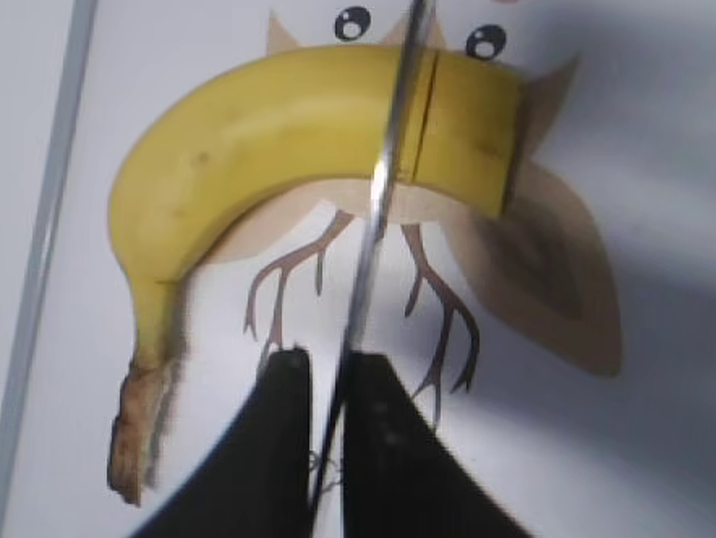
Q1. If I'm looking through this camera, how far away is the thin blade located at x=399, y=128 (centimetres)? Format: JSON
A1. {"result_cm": 19.4}

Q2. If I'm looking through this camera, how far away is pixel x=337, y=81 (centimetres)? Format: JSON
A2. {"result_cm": 19.5}

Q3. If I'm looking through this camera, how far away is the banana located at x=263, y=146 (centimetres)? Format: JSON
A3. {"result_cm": 20.3}

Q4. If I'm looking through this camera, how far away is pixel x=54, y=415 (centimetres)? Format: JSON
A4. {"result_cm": 25.1}

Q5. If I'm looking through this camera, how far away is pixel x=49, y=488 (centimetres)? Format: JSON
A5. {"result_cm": 25.3}

